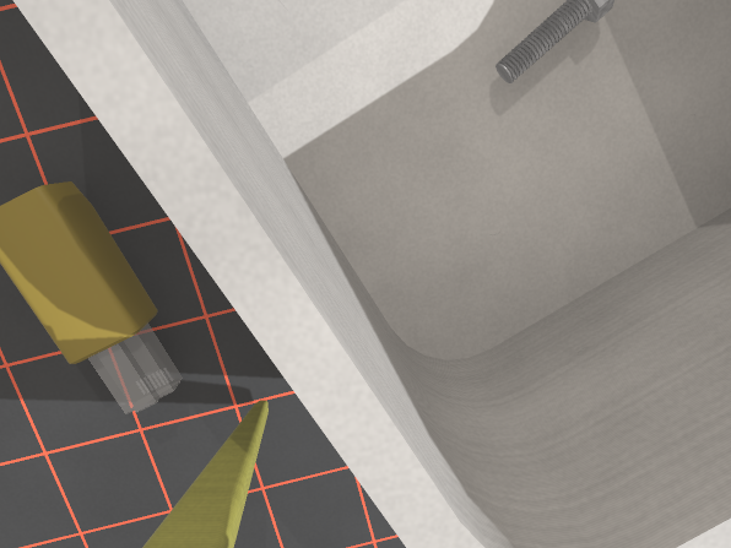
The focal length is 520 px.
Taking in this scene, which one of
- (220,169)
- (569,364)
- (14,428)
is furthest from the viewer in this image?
(14,428)

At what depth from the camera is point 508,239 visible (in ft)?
0.37

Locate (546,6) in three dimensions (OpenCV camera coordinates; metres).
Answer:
(0.036, -0.053, 0.103)

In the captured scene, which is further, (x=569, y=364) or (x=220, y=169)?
(x=569, y=364)

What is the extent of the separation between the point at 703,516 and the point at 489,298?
62mm

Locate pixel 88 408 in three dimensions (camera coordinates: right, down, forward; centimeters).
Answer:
(-6.4, 3.1, 12.0)

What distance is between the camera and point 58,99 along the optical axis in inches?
4.08

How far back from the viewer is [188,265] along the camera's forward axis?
0.372ft

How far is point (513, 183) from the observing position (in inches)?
4.38

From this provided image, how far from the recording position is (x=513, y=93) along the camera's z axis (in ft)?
0.35

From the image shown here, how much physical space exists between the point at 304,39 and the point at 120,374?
0.250 feet

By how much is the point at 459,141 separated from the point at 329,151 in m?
0.03

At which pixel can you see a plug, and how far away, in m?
[82, 289], 0.098 m

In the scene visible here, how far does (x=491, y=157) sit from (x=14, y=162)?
0.323ft

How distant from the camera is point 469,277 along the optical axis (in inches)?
4.55

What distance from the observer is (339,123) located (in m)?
0.11

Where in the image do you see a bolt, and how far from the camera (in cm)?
(575,9), 9.8 cm

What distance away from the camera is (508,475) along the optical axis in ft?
0.26

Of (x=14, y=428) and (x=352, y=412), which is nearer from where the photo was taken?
(x=352, y=412)
